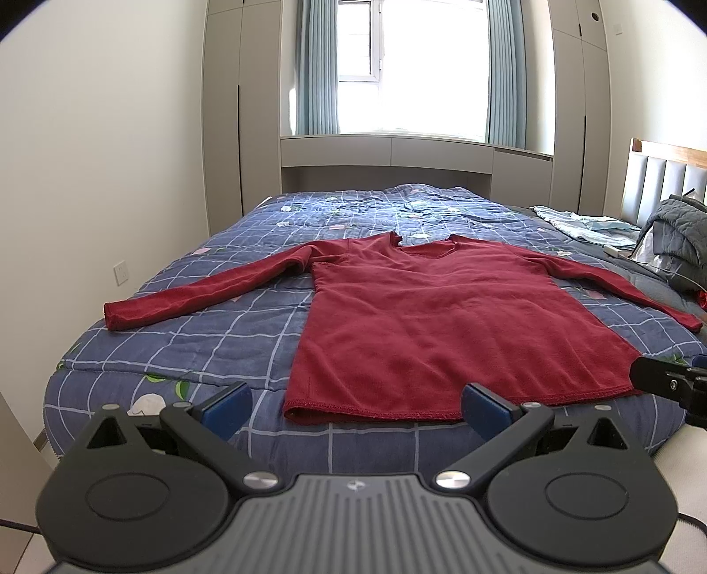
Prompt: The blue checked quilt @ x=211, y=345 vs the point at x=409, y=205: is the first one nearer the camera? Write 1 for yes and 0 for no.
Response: 1

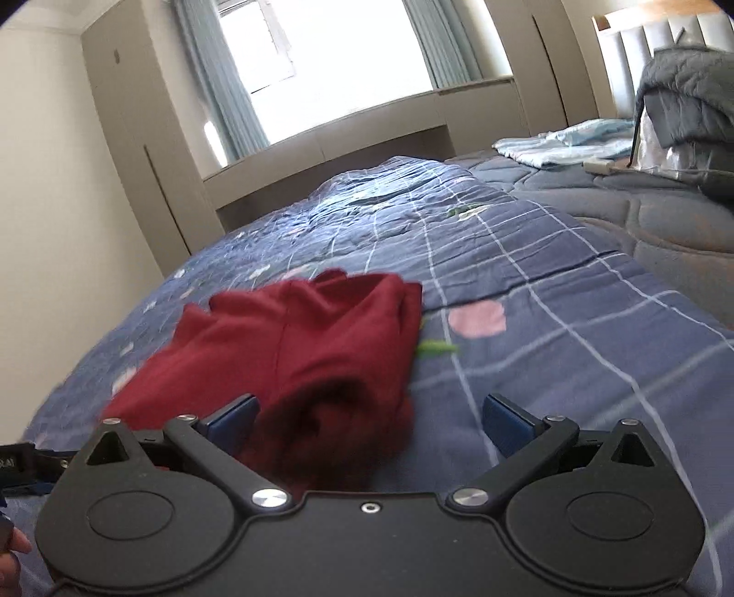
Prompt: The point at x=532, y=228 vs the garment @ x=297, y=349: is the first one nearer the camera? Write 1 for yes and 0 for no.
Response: 0

